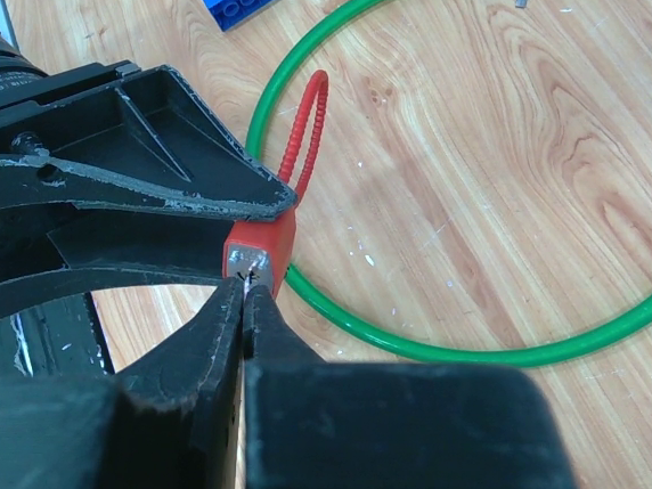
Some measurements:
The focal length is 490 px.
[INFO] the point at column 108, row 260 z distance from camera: 0.186m
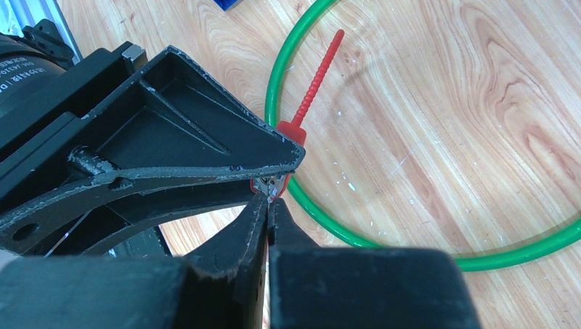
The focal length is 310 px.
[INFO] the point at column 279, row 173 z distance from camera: 0.146m
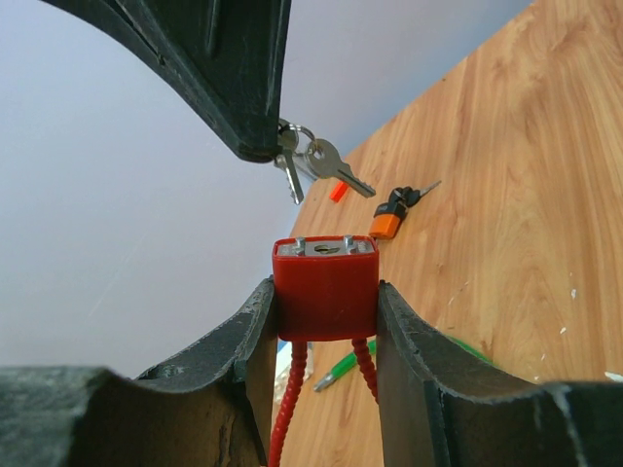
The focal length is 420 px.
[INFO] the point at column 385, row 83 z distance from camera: 0.768m
